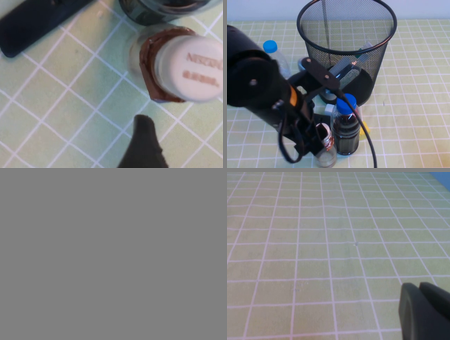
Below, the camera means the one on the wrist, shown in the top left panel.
The difference in camera distance, the point at (131, 92) minus the point at (200, 48), is 6.7 in.
The picture puts the point at (181, 107) at a depth of 11.8 in.
The distance between the lens and the point at (202, 151) is 12.1 in.
Measured from the camera, the point at (221, 10) is 11.2 in away.
